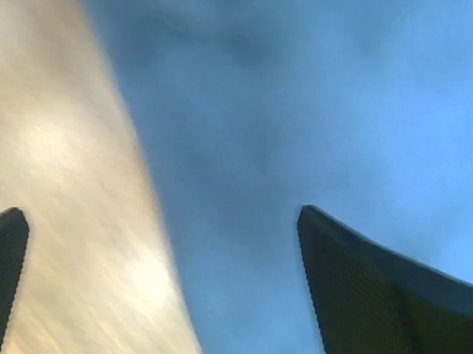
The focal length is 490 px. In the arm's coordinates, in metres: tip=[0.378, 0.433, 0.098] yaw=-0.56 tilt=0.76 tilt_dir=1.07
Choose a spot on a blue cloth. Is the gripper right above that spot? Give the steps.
Blue cloth: at (380, 90)
Where the gripper would land: (174, 179)
Error right in the picture ~ 0.089 m
Error up in the picture ~ 0.039 m
Picture right, in the arm's axes = (cos(yaw), sin(yaw)) = (cos(-0.56), sin(-0.56)) = (0.847, -0.531)
Picture up, in the arm's axes = (-sin(yaw), cos(yaw)) = (0.531, 0.847)
Move = error right * picture right + error up * picture up = 0.089 * (0.847, -0.531) + 0.039 * (0.531, 0.847) = (0.096, -0.014) m
Target = tip + move = (0.378, 0.433) + (0.096, -0.014) = (0.474, 0.419) m
Distance to move = sqrt(0.096**2 + (-0.014)**2) = 0.097 m
Lined up (within 0.02 m)? 0.097 >= 0.02, so no
